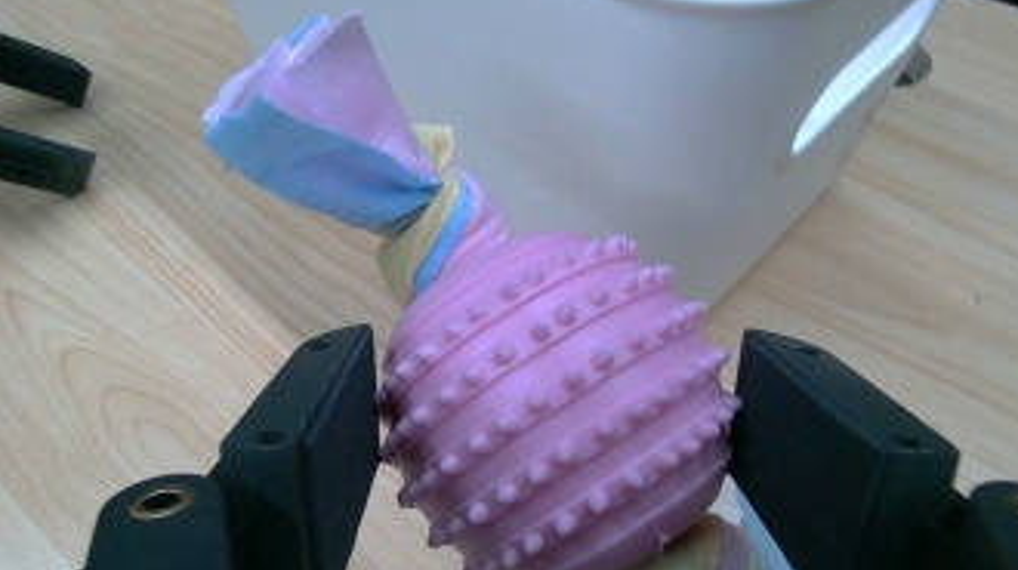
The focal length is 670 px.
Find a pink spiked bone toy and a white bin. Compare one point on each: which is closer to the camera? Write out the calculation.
Pink spiked bone toy: pixel (559, 408), depth ≈ 7.5 cm
White bin: pixel (658, 106), depth ≈ 15.2 cm
Depths: 7.5 < 15.2
Answer: pink spiked bone toy
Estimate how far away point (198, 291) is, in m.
0.284
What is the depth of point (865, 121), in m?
0.250
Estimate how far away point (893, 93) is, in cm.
33.5
